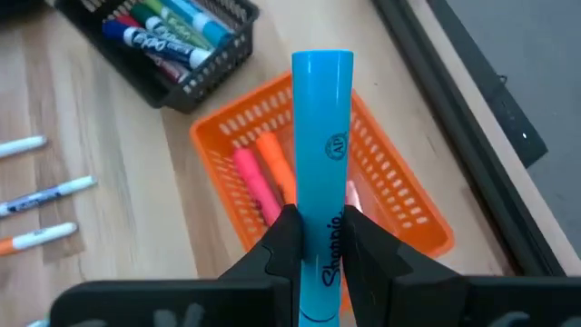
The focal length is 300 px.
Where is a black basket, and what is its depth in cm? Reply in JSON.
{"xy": [182, 36], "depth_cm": 26.9}
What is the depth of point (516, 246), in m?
0.201
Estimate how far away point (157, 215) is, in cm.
25.1
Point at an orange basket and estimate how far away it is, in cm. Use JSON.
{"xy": [398, 196], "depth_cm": 20.1}
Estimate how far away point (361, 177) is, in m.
0.235
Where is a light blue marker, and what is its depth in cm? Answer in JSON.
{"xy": [321, 136], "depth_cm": 8.8}
